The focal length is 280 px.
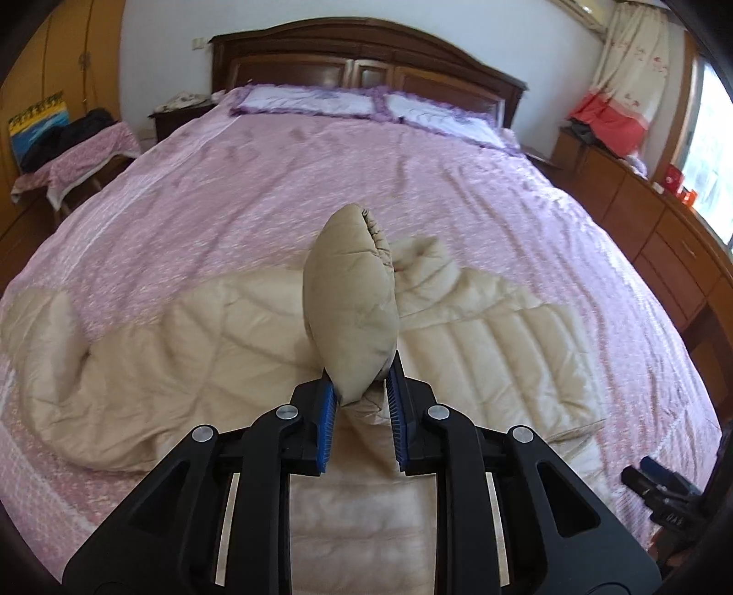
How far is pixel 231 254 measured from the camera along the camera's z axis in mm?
334

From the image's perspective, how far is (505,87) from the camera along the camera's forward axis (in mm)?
1307

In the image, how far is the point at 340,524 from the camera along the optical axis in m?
0.140

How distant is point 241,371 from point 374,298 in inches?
6.29

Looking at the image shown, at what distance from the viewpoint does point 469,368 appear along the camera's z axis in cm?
24.3

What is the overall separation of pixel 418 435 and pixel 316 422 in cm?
2.9

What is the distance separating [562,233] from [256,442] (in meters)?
0.789

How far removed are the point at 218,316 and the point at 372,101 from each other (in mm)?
1426

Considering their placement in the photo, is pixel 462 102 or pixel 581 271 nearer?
pixel 581 271

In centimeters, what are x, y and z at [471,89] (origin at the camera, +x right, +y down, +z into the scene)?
(67.9, -128.3, 130.9)

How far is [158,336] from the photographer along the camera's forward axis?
206 millimetres

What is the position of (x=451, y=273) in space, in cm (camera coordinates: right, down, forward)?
(10.1, -2.3, 31.0)

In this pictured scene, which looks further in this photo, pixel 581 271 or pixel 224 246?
pixel 581 271

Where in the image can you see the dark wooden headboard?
(367, 51)

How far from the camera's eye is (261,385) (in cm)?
20.5

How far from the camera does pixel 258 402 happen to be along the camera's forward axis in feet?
0.635

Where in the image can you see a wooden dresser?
[664, 238]

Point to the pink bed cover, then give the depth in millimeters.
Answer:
[321,174], 543 millimeters

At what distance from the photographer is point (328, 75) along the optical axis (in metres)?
1.242

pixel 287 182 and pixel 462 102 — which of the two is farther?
pixel 462 102
